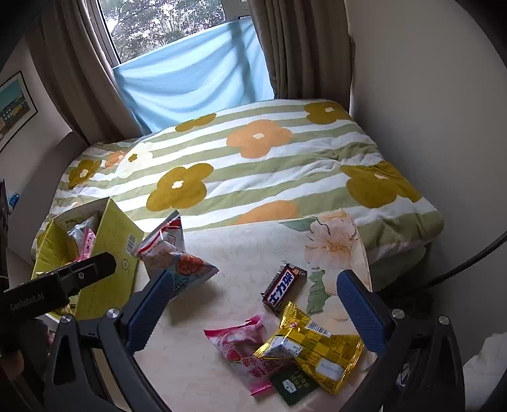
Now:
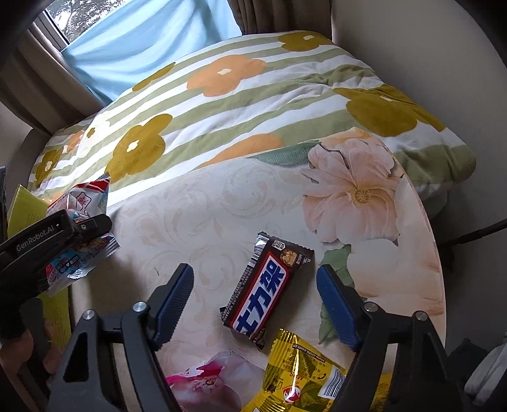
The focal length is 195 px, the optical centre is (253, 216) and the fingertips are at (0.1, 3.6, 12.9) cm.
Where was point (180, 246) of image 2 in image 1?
[239, 263]
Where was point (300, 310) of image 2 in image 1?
[298, 296]
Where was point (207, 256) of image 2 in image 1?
[254, 269]
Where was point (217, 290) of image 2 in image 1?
[259, 285]
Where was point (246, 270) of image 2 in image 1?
[276, 275]
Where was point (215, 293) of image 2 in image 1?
[257, 287]
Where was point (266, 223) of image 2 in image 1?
[286, 256]
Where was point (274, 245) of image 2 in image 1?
[289, 265]
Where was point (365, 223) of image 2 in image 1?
[334, 261]
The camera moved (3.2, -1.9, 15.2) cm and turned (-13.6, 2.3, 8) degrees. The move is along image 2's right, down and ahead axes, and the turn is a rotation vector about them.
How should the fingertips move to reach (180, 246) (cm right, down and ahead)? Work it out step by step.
Match in image 1: (239, 263)
Lens distortion: too large to triangulate
Estimated depth ≈ 14.6 cm
Right of the camera ≈ -5.8 cm
Down from the camera ≈ 2.3 cm
Offset = (right, down, depth) - fingertips = (-5.8, 2.3, 14.6) - (0.1, 3.6, 12.9) = (-5.9, -1.3, 1.7) cm
If I closed now, would that point be between the fingertips? no
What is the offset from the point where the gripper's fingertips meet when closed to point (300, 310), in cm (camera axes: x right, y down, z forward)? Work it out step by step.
Match in image 1: (298, 296)
Lens distortion: noticeable, but triangulation still works here
Corrected for the turn = (298, 296) rotated by (13.6, -2.3, -8) degrees = (294, 240)
Shift in y = 240 - 310 = -70 px
Pixels from centre = 240 - 216 = 24 px
Depth = (focal length × move down - pixels from centre × move ahead) / shift = (195 × (-1.9) - 24 × 15.2) / (-70) = (-370.5 - 364.8) / (-70) = -735.3 / (-70) = 10.5 cm
Right of the camera ≈ 2.8 cm
Down from the camera ≈ 5.6 cm
Offset = (right, down, depth) - fingertips = (2.8, 5.6, 10.5) - (0.1, 3.6, 12.9) = (2.7, 2.0, -2.4) cm
If I closed now, would that point be between the fingertips? maybe
